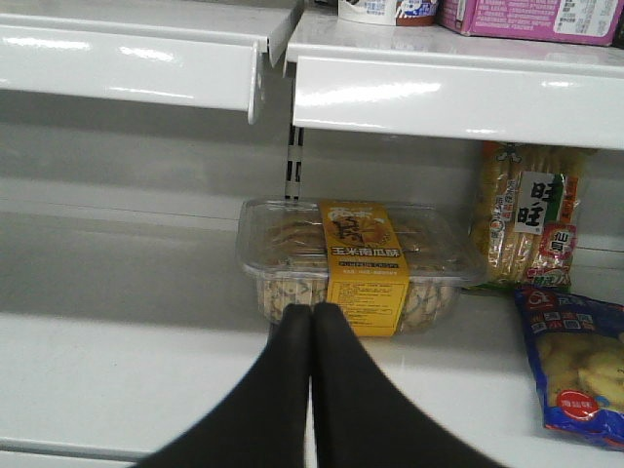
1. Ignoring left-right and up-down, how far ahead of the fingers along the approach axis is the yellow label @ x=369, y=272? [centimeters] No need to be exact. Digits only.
29
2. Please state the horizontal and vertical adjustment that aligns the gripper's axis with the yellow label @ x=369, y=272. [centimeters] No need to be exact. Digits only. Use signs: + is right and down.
[+5, +13]
